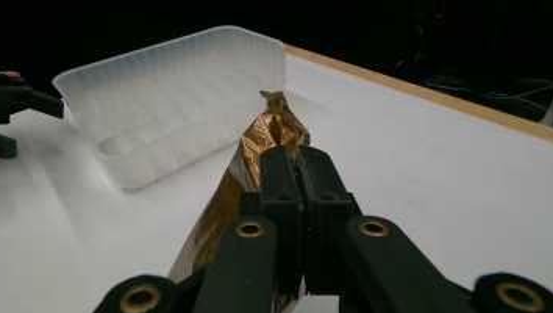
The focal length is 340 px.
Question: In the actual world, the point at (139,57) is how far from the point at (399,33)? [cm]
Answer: About 144.4 cm

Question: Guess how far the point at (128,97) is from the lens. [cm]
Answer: About 41.6 cm

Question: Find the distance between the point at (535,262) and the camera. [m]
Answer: About 0.258 m

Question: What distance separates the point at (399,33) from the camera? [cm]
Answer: About 157.0 cm

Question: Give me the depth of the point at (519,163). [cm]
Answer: About 34.7 cm

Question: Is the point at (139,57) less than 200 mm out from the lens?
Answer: Nope

